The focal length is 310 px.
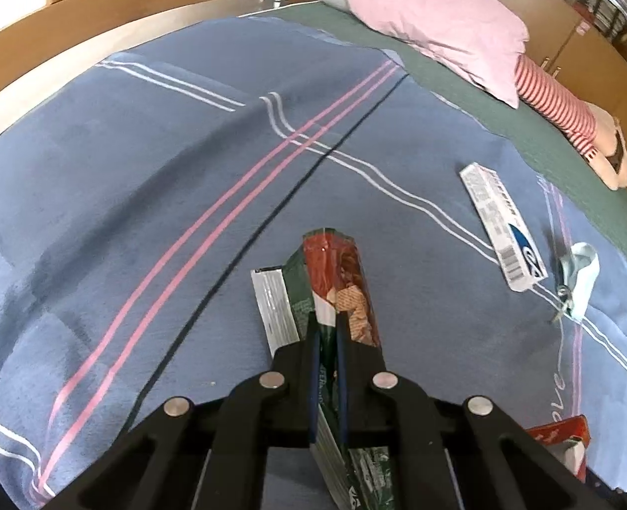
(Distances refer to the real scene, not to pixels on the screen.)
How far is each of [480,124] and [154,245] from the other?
489 millimetres

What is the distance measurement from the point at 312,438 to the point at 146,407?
0.327 ft

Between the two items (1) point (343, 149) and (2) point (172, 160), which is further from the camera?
(1) point (343, 149)

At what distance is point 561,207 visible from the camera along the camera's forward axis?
36.3cm

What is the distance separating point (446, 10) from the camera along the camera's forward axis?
0.51 m

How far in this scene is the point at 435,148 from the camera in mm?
311

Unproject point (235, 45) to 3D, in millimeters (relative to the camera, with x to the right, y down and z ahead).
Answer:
(-106, -272, 323)

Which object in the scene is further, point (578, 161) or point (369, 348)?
point (578, 161)

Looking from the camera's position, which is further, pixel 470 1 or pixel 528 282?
pixel 470 1

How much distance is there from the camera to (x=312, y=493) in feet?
0.38

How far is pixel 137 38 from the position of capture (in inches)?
11.50

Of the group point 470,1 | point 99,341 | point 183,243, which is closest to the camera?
point 99,341

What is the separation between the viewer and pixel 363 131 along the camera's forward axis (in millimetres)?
284

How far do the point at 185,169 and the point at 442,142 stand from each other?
11.30 inches

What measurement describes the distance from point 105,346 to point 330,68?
38.1cm

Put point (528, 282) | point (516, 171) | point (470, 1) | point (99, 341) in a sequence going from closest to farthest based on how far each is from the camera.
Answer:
1. point (99, 341)
2. point (528, 282)
3. point (516, 171)
4. point (470, 1)

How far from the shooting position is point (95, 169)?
0.17 meters

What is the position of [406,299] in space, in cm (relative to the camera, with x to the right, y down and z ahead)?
(6.1, 2.9, 19.4)

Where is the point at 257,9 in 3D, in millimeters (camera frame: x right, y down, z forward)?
(-126, -511, 481)

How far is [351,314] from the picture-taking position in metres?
0.11

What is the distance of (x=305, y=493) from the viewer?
11.6 centimetres

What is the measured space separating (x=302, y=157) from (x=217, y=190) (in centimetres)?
7.8

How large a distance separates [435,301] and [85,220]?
0.768ft
